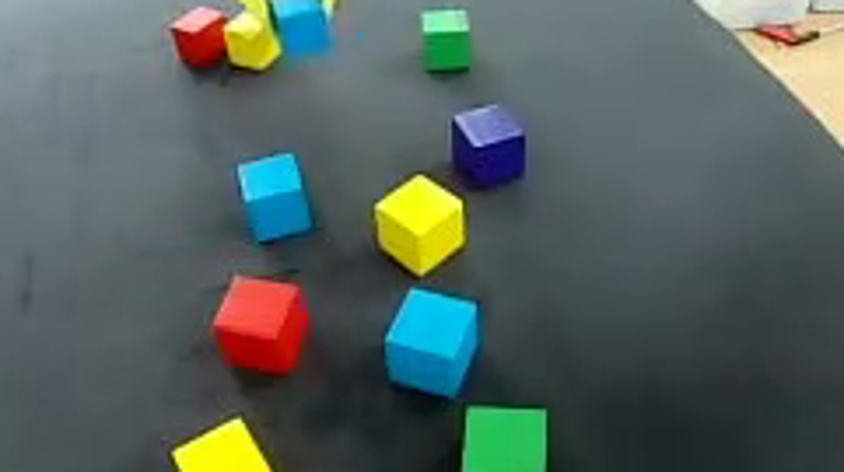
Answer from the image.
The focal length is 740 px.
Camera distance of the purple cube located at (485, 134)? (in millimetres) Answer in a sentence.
The purple cube located at (485, 134) lies at roughly 376 mm from the camera.
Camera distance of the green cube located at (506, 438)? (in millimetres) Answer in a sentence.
The green cube located at (506, 438) lies at roughly 261 mm from the camera.
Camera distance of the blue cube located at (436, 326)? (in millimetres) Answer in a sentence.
The blue cube located at (436, 326) lies at roughly 300 mm from the camera.
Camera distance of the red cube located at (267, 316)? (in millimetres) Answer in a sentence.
The red cube located at (267, 316) lies at roughly 316 mm from the camera.
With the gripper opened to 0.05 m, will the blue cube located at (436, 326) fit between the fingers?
yes
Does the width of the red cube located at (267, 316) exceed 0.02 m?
yes
